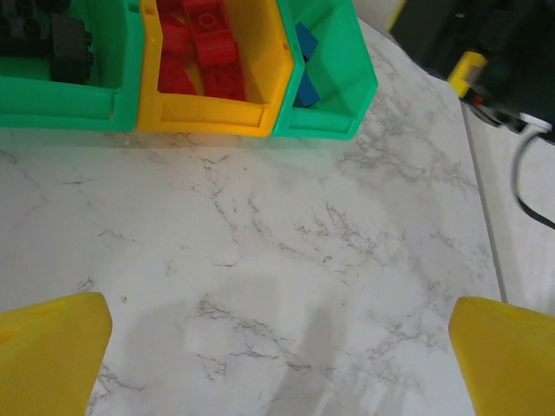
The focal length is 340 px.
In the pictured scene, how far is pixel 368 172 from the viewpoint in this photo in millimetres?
443

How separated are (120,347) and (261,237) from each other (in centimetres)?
14.3

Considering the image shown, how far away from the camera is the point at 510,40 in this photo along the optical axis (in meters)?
0.178

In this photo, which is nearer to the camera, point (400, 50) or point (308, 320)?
point (308, 320)

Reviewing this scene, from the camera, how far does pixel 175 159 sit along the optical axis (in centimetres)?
28.3

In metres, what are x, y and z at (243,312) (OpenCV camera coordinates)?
(-0.028, 0.089, 0.284)

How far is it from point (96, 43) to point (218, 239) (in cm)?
17.5

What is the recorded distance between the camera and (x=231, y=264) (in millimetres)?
289

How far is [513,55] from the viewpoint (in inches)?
7.33

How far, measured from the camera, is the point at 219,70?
304 millimetres

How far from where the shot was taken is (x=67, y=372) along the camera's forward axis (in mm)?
78

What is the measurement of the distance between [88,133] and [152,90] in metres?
0.063

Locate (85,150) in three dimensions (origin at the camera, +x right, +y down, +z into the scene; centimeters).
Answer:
(-13.7, -4.0, 24.2)

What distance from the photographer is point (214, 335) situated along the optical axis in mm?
264

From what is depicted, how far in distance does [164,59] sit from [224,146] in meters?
0.088

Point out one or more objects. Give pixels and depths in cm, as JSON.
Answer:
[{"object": "bins", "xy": [208, 121], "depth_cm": 26.9}]

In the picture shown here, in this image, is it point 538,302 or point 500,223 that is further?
point 500,223

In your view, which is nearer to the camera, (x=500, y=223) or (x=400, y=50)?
(x=400, y=50)
